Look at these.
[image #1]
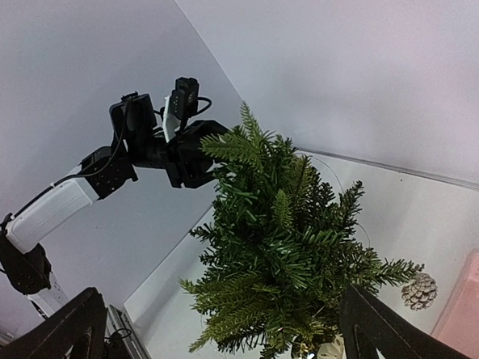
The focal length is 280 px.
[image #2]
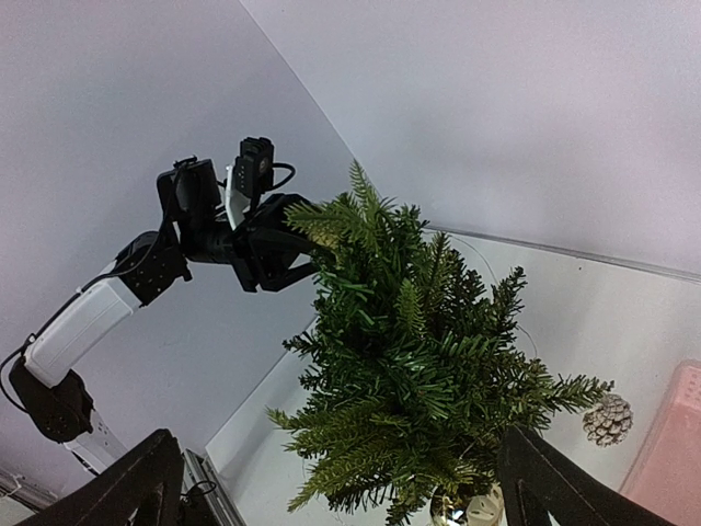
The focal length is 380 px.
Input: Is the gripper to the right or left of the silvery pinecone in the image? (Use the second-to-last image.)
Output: left
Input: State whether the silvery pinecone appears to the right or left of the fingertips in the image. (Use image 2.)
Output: right
